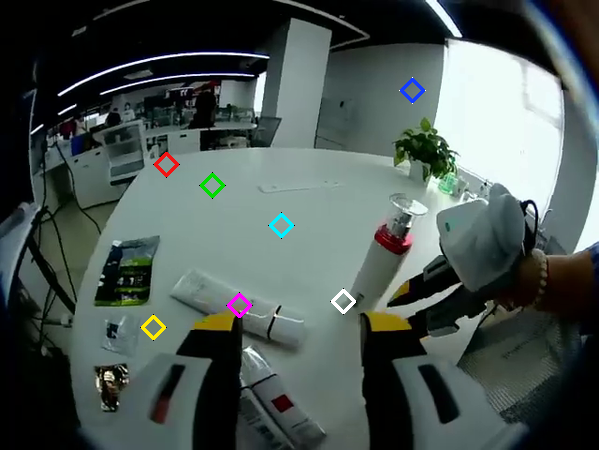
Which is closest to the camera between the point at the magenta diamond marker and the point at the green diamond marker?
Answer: point at the magenta diamond marker
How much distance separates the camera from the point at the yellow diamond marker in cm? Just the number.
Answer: 17.1
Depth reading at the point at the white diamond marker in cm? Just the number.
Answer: 26.6
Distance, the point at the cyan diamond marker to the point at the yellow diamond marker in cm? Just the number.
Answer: 30.6
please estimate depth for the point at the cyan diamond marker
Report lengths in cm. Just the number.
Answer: 40.9
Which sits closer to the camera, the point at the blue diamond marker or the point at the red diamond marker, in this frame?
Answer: point at the red diamond marker
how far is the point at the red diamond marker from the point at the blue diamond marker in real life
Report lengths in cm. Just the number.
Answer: 303.0
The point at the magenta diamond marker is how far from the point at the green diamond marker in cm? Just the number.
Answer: 43.9
